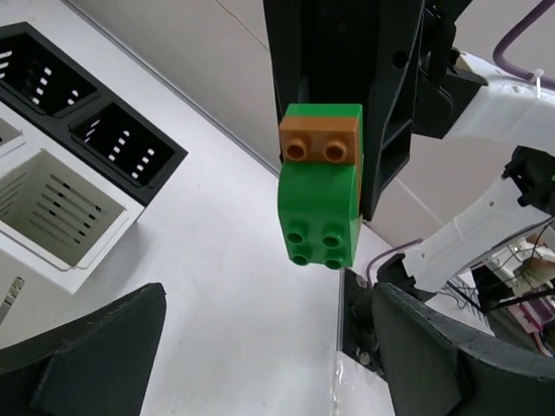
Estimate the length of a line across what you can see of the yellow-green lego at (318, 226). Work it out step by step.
True size ≈ 4.7 cm
Endpoints: (318, 163), (318, 263)
Apparent size = 263 − 163 = 100 px
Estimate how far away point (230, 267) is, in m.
0.563
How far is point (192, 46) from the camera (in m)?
0.740
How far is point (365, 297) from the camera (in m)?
0.687
